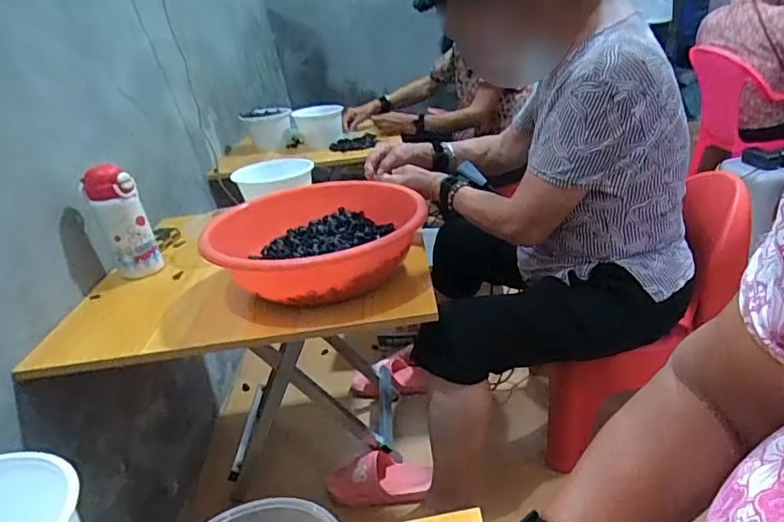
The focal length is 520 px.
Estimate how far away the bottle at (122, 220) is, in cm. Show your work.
Edge pixels: (98, 164), (149, 275)
True size ~ 21.2 cm
Apparent size = sqrt((149 - 98)**2 + (275 - 164)**2) = 122 px
Distance = focal length * true size / apparent size = 520 * 21.2 / 122 = 90.4 cm
